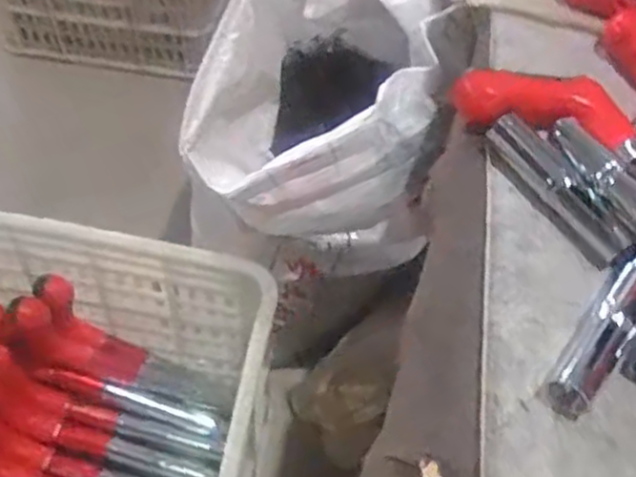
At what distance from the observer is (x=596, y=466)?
0.391m

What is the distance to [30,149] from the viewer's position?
1.648 m

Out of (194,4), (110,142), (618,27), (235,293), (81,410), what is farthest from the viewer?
(110,142)

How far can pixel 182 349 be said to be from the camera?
0.936 m

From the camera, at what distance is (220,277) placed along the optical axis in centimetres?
78.3

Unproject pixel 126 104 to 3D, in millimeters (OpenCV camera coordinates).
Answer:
(-387, -271, 1488)

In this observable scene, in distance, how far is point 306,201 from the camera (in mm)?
746

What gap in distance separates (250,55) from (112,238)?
251mm

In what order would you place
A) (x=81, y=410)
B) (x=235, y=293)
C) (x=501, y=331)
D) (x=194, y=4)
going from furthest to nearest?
(x=194, y=4) > (x=81, y=410) > (x=235, y=293) > (x=501, y=331)

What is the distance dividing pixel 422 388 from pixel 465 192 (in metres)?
0.154

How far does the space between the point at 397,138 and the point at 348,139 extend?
4.8 centimetres

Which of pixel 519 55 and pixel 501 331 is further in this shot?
pixel 519 55

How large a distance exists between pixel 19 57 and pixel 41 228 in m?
0.820

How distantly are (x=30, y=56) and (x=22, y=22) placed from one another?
9.1 cm

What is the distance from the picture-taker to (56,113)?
1.570 m

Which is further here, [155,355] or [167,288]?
[155,355]

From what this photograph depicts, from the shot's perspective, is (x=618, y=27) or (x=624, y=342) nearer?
(x=624, y=342)

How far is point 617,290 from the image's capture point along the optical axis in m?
0.430

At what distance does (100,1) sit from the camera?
126.1cm

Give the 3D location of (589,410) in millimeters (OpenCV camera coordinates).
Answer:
(156, 99, 404)

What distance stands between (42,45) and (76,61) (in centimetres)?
6.7

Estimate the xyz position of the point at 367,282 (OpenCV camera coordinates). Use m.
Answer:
(0.065, 0.057, 0.929)

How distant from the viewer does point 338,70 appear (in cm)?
108.6
